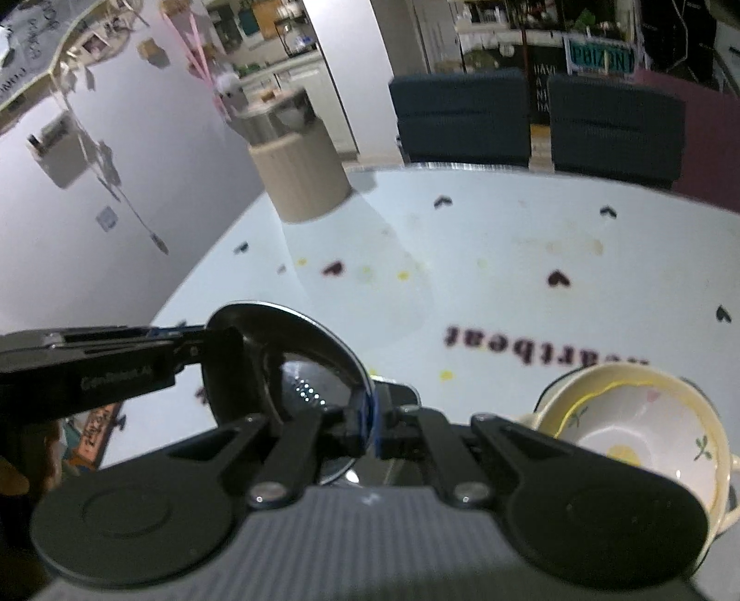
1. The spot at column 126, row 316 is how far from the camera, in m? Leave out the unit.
0.901
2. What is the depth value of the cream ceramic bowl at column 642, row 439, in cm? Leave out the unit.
19.9
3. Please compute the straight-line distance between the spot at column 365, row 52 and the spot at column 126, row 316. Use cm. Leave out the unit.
190.4
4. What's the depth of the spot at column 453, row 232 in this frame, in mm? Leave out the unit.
438
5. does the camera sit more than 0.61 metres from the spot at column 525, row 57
yes
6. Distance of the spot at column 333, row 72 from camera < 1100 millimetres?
no
